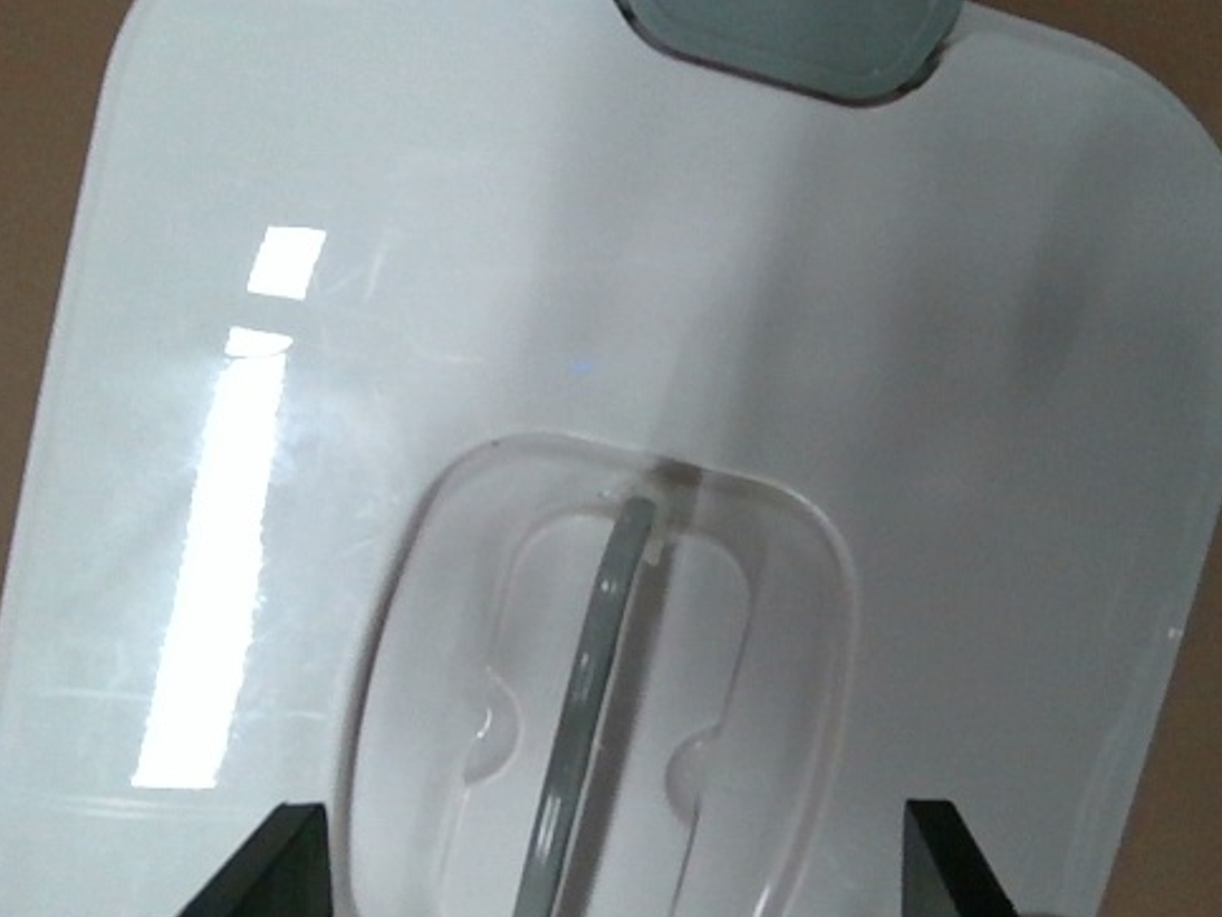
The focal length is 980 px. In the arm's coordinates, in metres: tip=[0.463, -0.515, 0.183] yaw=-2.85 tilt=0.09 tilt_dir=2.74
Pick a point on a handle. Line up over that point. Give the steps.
Handle: pixel (581, 703)
Where the gripper would land: (616, 681)
Offset right in the image ≈ -0.008 m
Offset up in the image ≈ -0.003 m
Image right, in the arm's axes = (cos(yaw), sin(yaw)) = (cos(-2.85), sin(-2.85)) = (-0.958, -0.287)
Image up, in the arm's axes = (-sin(yaw), cos(yaw)) = (0.287, -0.958)
Move = offset right · image right + offset up · image up = -0.008 · (-0.958, -0.287) + (-0.003) · (0.287, -0.958) = (0.007, 0.005) m
New position = tip + move = (0.463, -0.515) + (0.007, 0.005) = (0.470, -0.510) m
Length of the move = √(0.007² + 0.005²) = 0.009 m
Already lined up (within 0.02 m)? 0.009 < 0.02, so yes
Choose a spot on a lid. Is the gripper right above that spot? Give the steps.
Lid: pixel (369, 215)
Where the gripper would land: (616, 681)
Offset right in the image ≈ -0.052 m
Offset up in the image ≈ 0.109 m
Image right, in the arm's axes = (cos(yaw), sin(yaw)) = (cos(-2.85), sin(-2.85)) = (-0.958, -0.287)
Image up, in the arm's axes = (-sin(yaw), cos(yaw)) = (0.287, -0.958)
Move = offset right · image right + offset up · image up = -0.052 · (-0.958, -0.287) + 0.109 · (0.287, -0.958) = (0.081, -0.089) m
New position = tip + move = (0.463, -0.515) + (0.081, -0.089) = (0.544, -0.604) m
Length of the move = √(0.081² + (-0.089)²) = 0.120 m
Lined up (within 0.02 m)? 0.120 ≥ 0.02, so no
